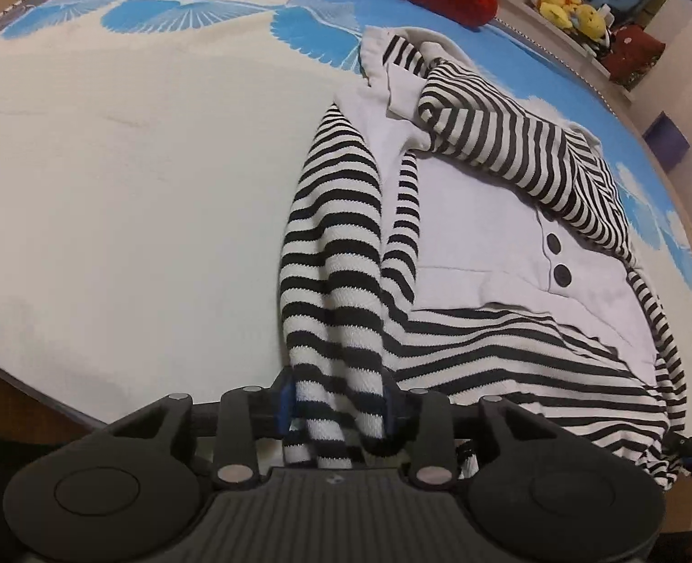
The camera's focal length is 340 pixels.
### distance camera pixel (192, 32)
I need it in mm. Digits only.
295

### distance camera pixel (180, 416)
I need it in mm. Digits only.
78

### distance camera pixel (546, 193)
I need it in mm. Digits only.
279

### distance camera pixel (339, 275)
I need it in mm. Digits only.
148

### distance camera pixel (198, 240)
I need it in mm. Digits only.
179

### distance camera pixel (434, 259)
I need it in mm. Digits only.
220

